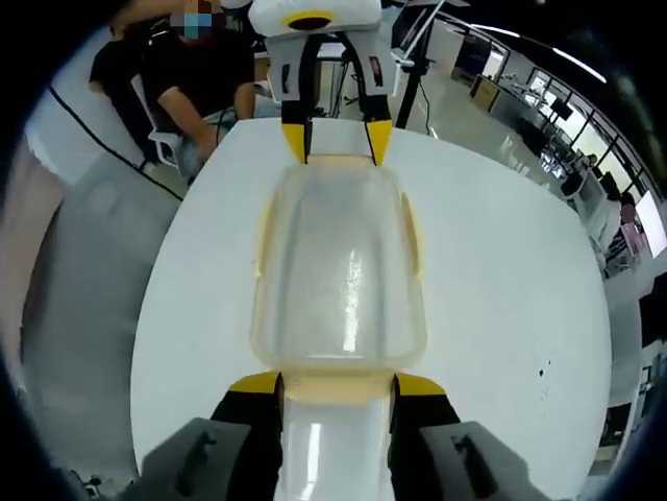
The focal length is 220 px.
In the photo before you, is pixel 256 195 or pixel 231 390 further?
pixel 256 195

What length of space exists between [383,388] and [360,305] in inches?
3.29

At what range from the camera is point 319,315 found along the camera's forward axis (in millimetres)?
179

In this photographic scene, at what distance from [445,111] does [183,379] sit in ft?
10.902

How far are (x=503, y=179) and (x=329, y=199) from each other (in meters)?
0.479

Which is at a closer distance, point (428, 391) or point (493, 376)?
point (428, 391)

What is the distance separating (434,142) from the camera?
39.7 cm

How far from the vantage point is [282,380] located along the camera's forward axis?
0.347 ft

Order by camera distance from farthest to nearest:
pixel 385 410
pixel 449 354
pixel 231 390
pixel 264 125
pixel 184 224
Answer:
pixel 264 125
pixel 184 224
pixel 449 354
pixel 385 410
pixel 231 390

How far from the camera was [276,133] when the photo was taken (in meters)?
0.362

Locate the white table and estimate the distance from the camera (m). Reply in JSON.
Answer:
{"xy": [500, 292], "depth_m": 0.252}

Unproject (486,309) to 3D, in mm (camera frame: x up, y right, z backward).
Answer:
(-57, 204, -240)

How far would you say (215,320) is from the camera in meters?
0.211

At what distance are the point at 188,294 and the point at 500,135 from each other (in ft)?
12.559

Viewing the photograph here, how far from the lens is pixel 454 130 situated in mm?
1835

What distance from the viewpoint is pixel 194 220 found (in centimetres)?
26.3

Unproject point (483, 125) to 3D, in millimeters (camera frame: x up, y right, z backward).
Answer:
(2018, 2126, -2108)

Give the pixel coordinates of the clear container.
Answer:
(340, 280)

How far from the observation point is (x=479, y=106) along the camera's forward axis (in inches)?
101.39
